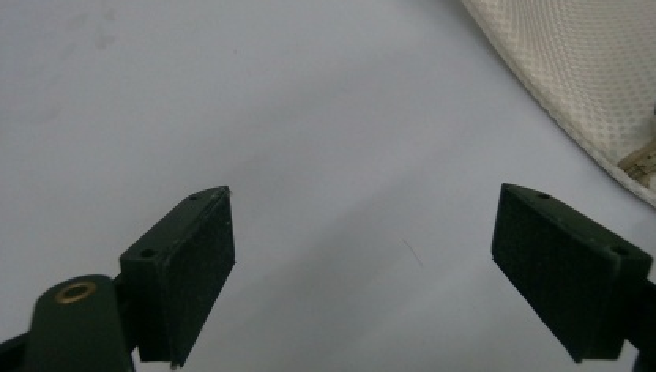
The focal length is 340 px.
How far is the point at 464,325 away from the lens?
128 millimetres

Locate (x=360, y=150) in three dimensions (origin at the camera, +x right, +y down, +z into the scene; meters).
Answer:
(0.015, -0.017, 0.161)

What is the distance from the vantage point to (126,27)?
0.687ft

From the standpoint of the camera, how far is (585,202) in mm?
144

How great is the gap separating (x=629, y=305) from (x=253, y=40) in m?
0.196

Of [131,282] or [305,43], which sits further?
[305,43]

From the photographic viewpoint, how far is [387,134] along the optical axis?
0.537 ft

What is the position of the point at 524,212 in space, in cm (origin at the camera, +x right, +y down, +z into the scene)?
(4.8, 0.6, 8.3)

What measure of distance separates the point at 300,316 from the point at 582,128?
150mm

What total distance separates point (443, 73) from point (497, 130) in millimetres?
41

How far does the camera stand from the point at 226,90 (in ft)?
0.598

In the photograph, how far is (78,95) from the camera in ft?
0.623

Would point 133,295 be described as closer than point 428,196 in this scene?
Yes

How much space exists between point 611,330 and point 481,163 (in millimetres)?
99

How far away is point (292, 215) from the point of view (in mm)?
151

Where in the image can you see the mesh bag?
[577, 66]

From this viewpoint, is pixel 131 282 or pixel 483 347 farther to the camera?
pixel 483 347

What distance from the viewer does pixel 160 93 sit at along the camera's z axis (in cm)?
18.5
